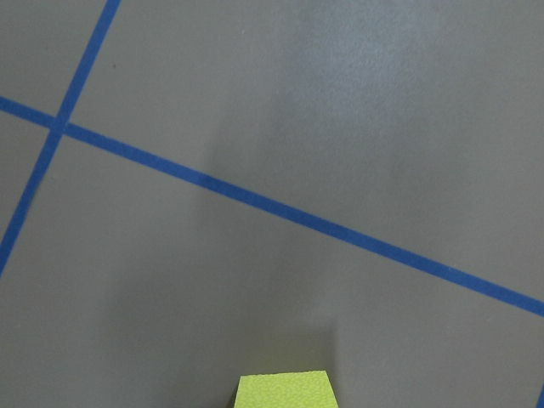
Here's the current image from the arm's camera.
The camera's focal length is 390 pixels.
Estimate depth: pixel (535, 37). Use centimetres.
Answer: 29.2 centimetres
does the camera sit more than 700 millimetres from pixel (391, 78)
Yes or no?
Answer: no
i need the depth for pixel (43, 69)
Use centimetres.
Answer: 29.2 centimetres
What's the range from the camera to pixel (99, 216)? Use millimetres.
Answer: 286 millimetres
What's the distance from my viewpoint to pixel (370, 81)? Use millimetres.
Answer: 291 millimetres
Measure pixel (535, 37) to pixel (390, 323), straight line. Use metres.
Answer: 0.239 metres
